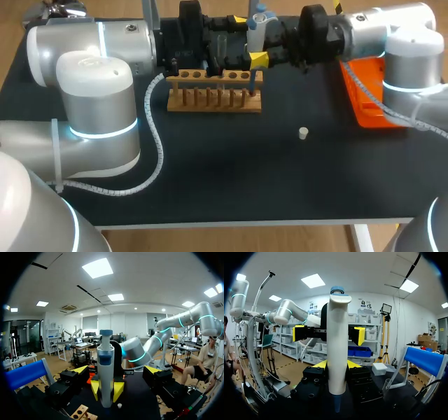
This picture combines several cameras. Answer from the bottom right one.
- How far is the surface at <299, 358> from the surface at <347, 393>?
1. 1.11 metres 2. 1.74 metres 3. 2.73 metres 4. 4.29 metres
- 3
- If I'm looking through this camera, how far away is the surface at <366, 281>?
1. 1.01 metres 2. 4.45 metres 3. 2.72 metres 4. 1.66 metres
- 4
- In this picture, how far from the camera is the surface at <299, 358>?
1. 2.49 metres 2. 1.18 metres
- 1
